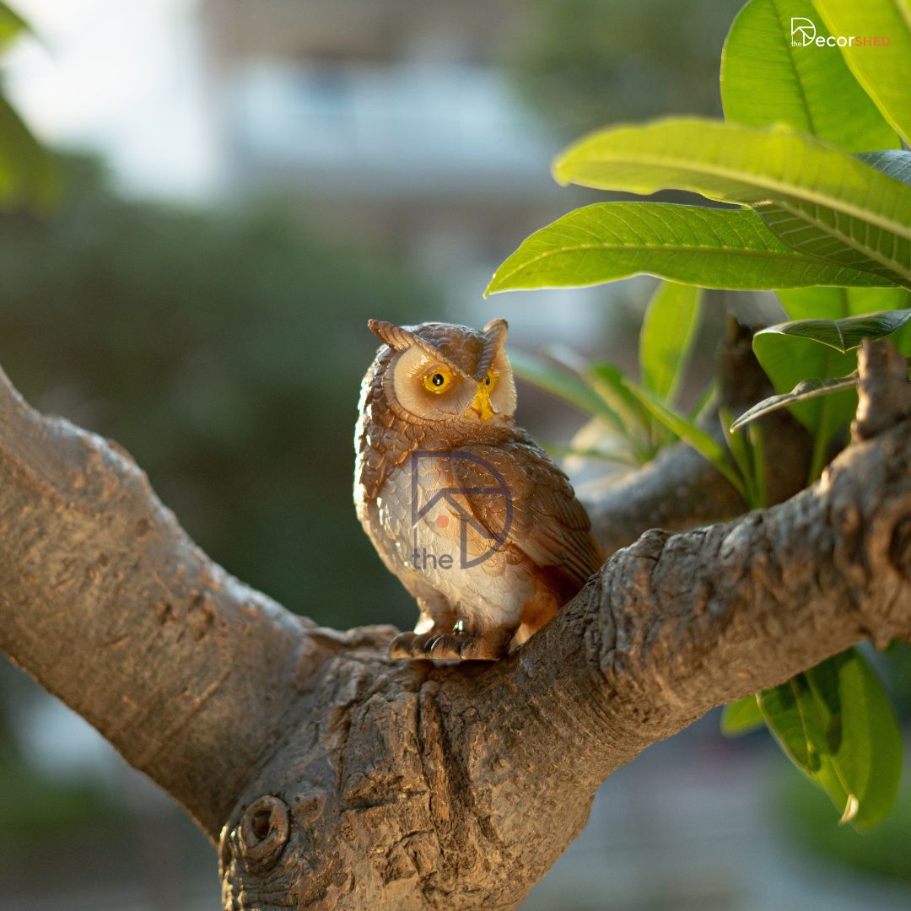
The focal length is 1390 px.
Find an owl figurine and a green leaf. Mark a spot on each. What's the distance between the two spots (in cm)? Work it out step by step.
Owl figurine: at (464, 494), depth: about 60.6 cm
Green leaf: at (667, 250), depth: about 58.7 cm
Offset across the image: about 13.4 cm
Depth offset = 60.6 - 58.7 = 1.9 cm
Total distance = sqrt(offset across the image^2 + depth offset^2) = sqrt(13.4^2 + 1.9^2) = 13.5 cm
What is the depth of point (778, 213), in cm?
54.7
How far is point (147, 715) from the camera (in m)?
0.660
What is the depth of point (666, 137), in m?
0.484
